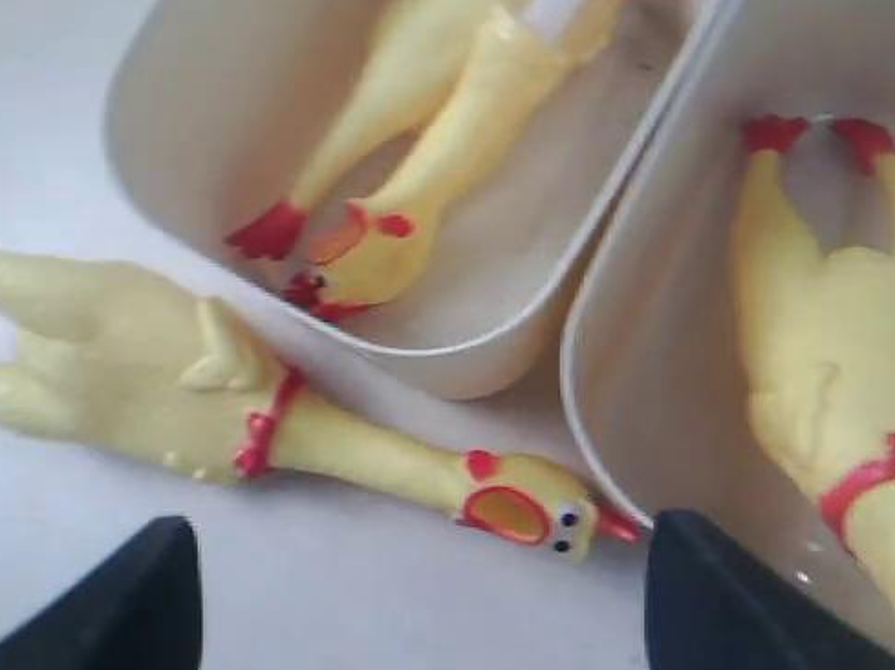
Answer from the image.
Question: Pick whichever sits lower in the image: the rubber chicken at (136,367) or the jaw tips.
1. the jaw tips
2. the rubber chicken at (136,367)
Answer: 1

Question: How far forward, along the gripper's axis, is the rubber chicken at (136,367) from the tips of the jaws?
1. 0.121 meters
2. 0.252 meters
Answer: 2

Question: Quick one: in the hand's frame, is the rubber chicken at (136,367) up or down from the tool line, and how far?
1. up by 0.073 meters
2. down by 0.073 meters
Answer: 2

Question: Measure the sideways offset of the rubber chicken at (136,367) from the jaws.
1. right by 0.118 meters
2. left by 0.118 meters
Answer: 2

